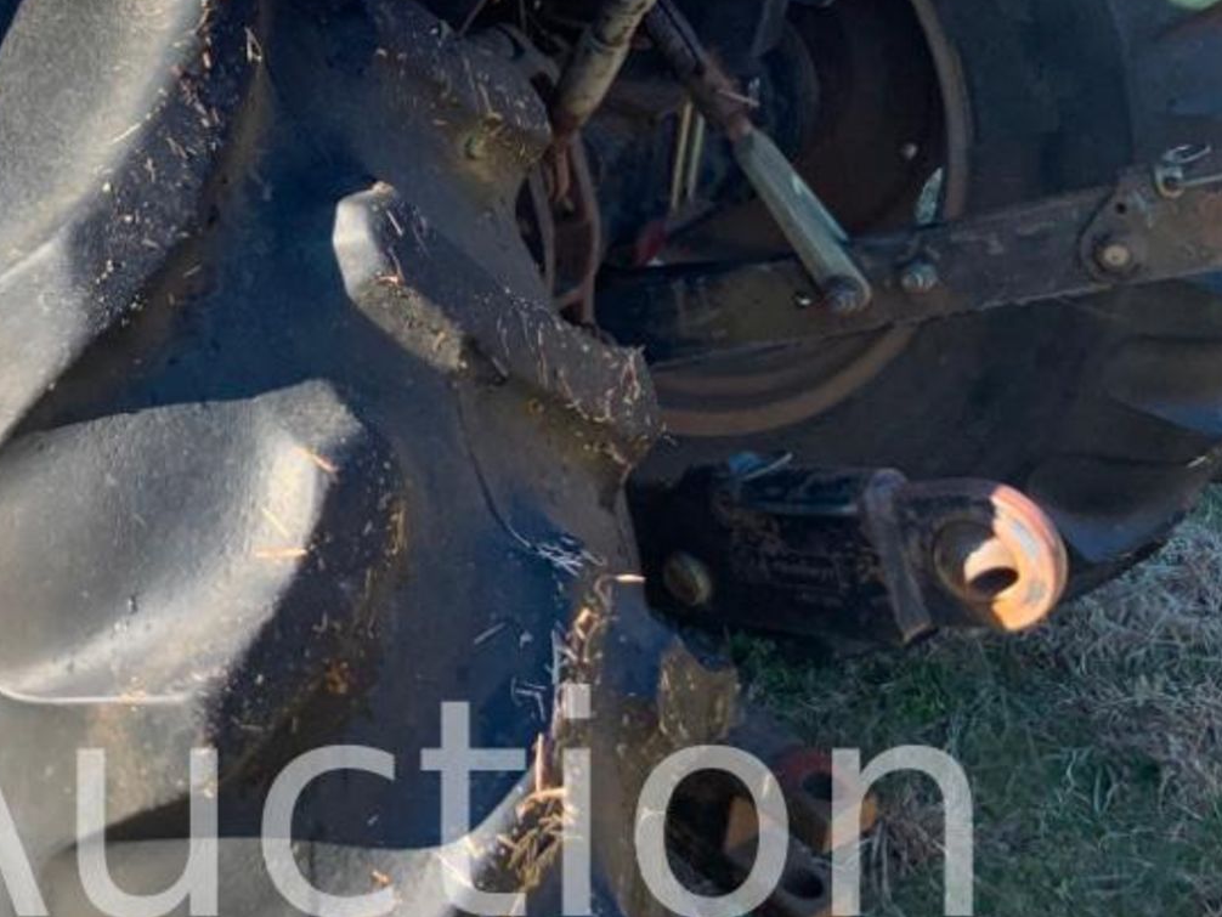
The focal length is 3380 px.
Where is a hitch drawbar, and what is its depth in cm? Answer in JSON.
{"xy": [848, 553], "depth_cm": 265.2}
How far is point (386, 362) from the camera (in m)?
2.061
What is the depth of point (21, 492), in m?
2.029
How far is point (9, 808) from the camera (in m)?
2.071
